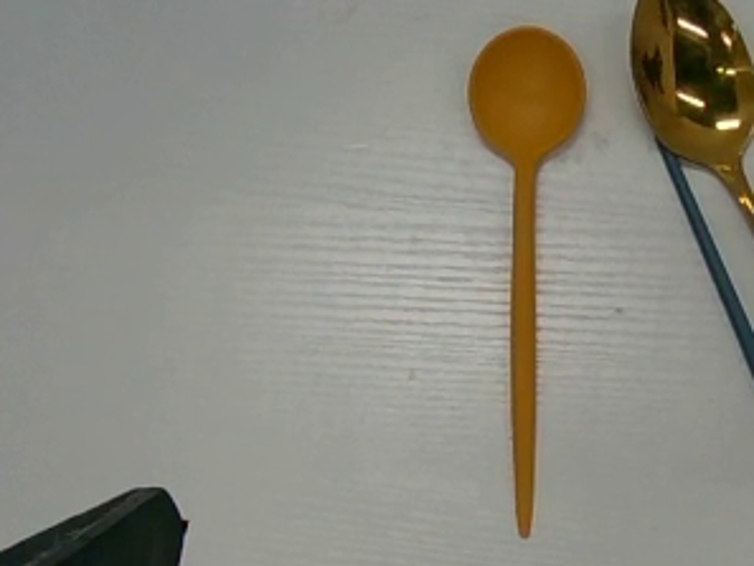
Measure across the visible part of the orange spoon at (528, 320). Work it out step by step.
Real span ≈ 17.7 cm
Opposite edges: (528, 26), (528, 536)
Span in the image = 536 - 26 = 510 px
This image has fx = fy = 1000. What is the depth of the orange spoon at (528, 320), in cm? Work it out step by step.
Depth = focal length · real span / span in the image = 1000 · 17.7 / 510 = 34.7 cm
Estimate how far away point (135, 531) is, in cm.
13.5
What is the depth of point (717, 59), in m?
0.333
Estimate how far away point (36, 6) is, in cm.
37.9
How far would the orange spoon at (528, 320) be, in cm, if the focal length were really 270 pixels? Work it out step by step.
Depth = focal length · real span / span in the image = 270 · 17.7 / 510 = 9.4 cm
